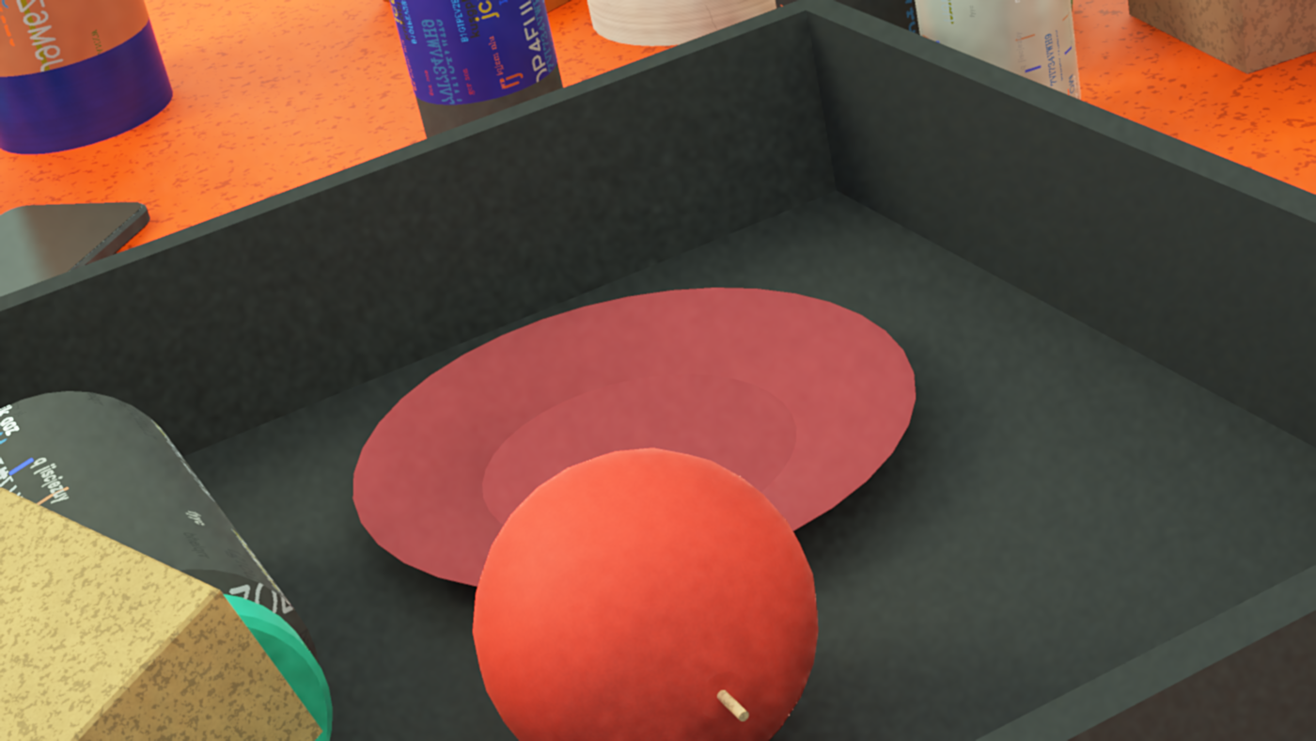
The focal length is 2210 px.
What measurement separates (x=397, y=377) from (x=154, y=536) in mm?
220

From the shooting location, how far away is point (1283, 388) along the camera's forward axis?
62.0 cm

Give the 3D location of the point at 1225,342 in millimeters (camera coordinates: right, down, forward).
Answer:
(164, -8, 637)

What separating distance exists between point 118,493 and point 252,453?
0.535ft

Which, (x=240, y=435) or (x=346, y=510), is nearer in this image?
(x=346, y=510)

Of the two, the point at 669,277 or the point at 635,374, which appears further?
the point at 669,277

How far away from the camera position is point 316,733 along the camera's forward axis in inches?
18.33

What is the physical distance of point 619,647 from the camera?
49.3cm

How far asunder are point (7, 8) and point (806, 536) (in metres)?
0.55

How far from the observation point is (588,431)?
0.70 m

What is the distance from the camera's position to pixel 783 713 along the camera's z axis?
521 mm

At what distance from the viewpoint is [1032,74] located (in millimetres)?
796

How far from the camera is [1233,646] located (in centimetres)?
43.3

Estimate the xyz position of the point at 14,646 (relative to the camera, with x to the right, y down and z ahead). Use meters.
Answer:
(-0.130, 0.056, 0.448)

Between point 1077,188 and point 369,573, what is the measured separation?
9.62 inches

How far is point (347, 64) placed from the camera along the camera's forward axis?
3.515ft

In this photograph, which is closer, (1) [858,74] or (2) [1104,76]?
(1) [858,74]

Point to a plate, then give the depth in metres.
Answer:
[629,387], 0.716 metres
